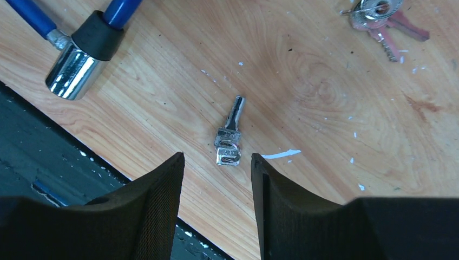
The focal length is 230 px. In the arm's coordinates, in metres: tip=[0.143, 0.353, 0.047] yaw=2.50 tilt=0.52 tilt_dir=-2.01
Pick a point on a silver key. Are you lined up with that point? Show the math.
Silver key: pixel (228, 134)
Where the gripper would land: (223, 143)
Gap right in the picture ≈ 0.004 m
Gap up in the picture ≈ 0.008 m
Picture right, in the arm's axes = (cos(yaw), sin(yaw)) = (cos(2.50), sin(2.50)) = (-0.801, 0.598)
Picture up, in the arm's axes = (-sin(yaw), cos(yaw)) = (-0.598, -0.801)
Move = gap right × picture right + gap up × picture up = 0.004 × (-0.801, 0.598) + 0.008 × (-0.598, -0.801) = (-0.008, -0.004) m
Target = tip + move = (0.143, 0.353) + (-0.008, -0.004) = (0.135, 0.349) m
Distance to move = √((-0.008)² + (-0.004)²) = 0.009 m
Lined up (within 0.02 m)? 0.009 < 0.02, so yes
